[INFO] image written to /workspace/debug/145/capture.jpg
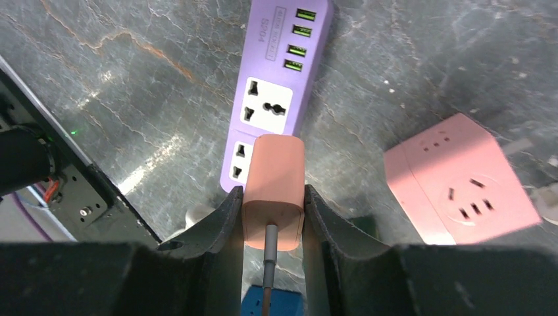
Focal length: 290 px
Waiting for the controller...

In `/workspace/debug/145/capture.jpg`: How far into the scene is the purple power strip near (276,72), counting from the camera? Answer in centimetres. 19.3 cm
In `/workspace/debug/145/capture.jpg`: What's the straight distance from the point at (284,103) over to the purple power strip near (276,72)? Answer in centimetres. 2.1 cm
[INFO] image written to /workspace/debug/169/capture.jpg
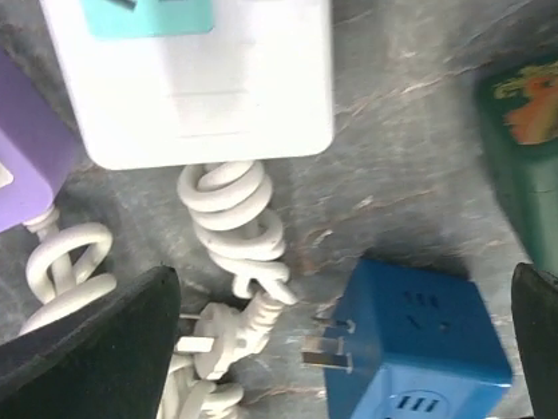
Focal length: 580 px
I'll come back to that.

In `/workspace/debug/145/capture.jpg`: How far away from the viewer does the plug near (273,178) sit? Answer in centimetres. 12.5 cm
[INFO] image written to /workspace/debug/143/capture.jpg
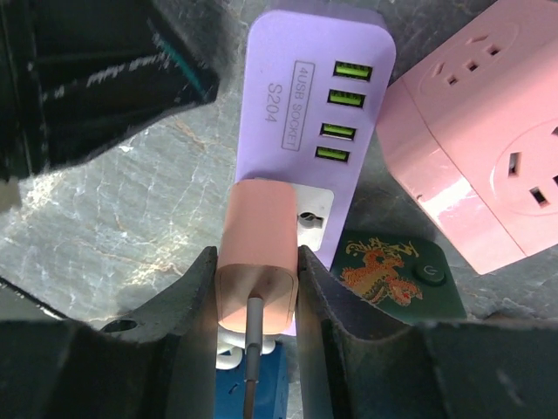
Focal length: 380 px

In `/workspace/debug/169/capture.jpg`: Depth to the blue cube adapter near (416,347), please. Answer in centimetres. 21.8 cm
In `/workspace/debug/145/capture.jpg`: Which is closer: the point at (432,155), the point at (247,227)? the point at (247,227)
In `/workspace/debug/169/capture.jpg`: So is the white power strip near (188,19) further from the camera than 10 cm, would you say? yes
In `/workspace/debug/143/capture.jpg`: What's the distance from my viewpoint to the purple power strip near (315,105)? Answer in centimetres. 13.3 cm
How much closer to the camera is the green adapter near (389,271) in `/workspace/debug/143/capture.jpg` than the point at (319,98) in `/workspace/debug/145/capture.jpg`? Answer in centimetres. 4.8 cm
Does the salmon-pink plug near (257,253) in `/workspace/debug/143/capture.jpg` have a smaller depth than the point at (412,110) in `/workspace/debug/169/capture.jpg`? yes
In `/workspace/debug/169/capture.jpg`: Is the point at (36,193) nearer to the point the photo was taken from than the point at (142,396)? no
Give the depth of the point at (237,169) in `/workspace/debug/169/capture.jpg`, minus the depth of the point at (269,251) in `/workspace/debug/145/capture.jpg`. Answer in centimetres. 8.0 cm
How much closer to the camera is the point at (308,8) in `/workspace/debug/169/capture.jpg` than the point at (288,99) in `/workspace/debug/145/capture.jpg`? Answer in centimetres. 3.4 cm
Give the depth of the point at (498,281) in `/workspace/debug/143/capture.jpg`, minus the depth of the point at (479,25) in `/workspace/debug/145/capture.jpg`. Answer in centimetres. 3.4 cm
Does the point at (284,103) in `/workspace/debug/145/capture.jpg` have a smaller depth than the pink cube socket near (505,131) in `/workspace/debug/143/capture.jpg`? no
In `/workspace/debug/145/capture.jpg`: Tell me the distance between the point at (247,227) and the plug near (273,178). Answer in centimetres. 2.5 cm
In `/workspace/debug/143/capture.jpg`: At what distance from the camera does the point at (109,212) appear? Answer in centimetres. 21.3 cm
